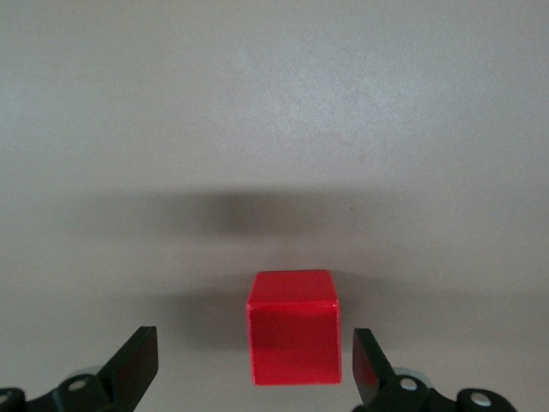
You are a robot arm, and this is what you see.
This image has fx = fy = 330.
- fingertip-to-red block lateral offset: right by 2 cm
